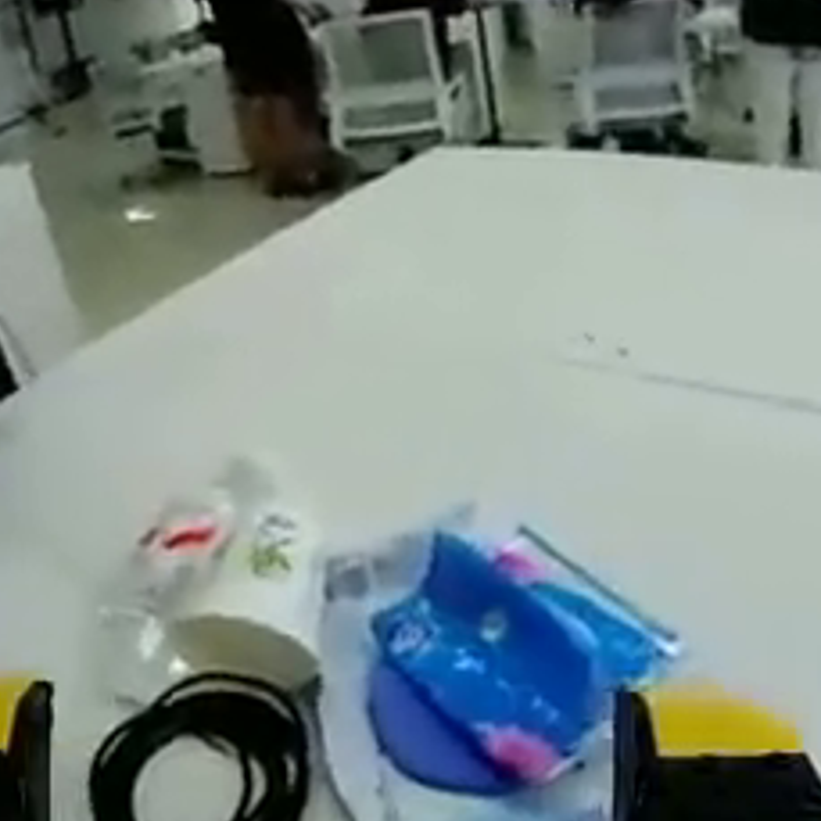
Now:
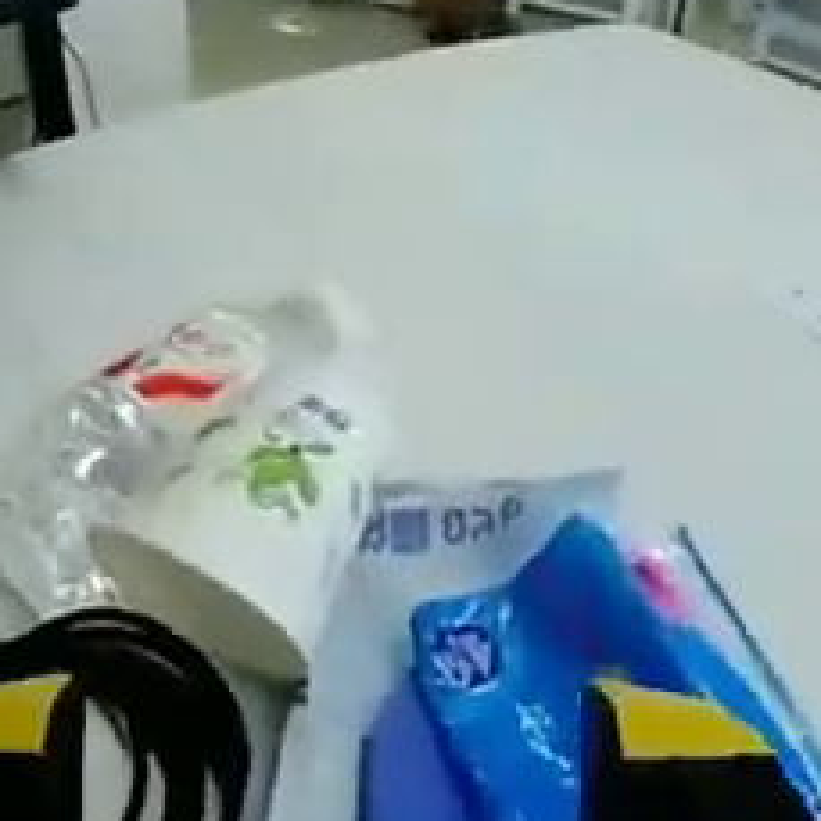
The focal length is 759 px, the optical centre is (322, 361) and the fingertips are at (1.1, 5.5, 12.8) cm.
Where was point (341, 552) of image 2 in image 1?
[317, 598]
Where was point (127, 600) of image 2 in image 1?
[198, 668]
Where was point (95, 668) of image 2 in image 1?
[193, 716]
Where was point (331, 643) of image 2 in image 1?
[328, 653]
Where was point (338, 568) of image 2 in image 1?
[318, 609]
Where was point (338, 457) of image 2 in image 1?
[298, 544]
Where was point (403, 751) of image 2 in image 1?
[390, 696]
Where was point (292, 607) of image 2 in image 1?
[299, 631]
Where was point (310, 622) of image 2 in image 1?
[312, 640]
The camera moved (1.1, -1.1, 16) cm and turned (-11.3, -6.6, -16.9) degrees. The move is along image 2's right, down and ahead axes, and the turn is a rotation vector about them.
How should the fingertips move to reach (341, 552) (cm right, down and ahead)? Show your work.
Match in image 1: (317, 598)
Lens distortion: too large to triangulate
Estimated depth ~ 21.3 cm
Right of the camera ~ 0.6 cm
Down from the camera ~ 5.5 cm
From the fingertips = (right, down, depth) - fingertips = (0.6, 5.5, 21.3) - (1.1, 5.5, 12.8) = (-0.5, 0.0, 8.5) cm
Is that point where the fingertips would close? no
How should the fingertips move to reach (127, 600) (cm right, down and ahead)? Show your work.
Match in image 1: (198, 668)
Lens distortion: too large to triangulate
Estimated depth ~ 23.3 cm
Right of the camera ~ -6.4 cm
Down from the camera ~ 7.8 cm
From the fingertips = (right, down, depth) - fingertips = (-6.4, 7.8, 23.3) - (1.1, 5.5, 12.8) = (-7.5, 2.3, 10.5) cm
Is that point where the fingertips would close? no
